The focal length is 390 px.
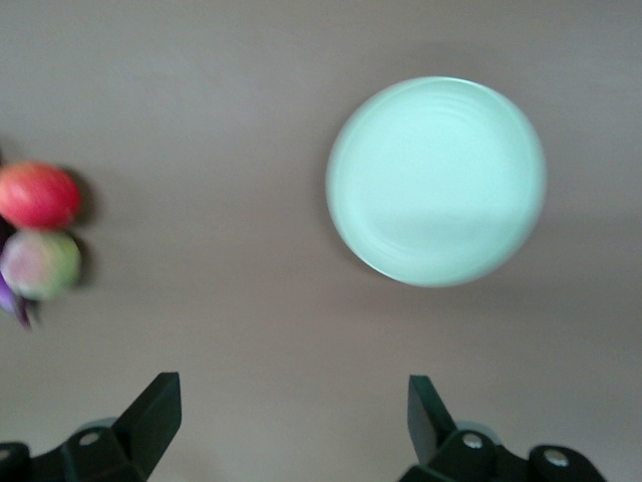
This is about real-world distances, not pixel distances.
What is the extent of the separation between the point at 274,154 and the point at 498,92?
0.822 feet

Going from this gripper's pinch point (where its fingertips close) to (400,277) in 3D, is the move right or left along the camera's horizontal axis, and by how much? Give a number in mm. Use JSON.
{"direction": "right", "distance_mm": 99}

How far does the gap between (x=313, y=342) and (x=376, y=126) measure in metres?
0.270

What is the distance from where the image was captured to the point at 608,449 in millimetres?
481

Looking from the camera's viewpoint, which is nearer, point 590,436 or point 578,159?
point 578,159

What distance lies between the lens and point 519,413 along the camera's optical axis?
482 millimetres

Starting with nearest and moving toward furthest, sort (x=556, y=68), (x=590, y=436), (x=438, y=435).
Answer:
1. (x=438, y=435)
2. (x=556, y=68)
3. (x=590, y=436)

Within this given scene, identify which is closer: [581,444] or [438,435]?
[438,435]

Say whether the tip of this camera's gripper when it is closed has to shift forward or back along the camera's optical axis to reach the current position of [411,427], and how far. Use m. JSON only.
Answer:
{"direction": "back", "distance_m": 0.022}

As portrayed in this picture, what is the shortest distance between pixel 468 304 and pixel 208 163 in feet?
1.146

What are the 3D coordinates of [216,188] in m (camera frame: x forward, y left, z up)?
(0.457, 0.126, 0.064)

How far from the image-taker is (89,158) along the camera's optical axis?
1.511ft

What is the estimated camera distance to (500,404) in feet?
1.580

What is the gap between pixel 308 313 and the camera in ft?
1.577

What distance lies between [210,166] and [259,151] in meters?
0.061

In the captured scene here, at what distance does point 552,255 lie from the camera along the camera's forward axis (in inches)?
17.32

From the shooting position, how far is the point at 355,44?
0.411 meters

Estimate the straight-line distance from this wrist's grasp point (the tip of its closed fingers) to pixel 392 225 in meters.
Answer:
0.304

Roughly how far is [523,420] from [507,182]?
300mm

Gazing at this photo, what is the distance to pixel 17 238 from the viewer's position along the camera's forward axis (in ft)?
1.420

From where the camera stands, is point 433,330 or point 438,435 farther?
point 433,330

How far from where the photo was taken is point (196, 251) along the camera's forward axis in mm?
476

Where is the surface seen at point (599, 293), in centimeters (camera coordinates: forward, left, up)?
(44.4, -31.8, -5.9)

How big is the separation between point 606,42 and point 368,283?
35.2cm

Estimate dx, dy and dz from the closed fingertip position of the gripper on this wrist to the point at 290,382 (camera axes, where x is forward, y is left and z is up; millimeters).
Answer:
(339, 32, -121)

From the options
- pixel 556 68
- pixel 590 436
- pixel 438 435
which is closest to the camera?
pixel 438 435

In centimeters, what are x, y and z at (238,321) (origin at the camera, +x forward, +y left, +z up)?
(49.1, 10.8, -10.0)
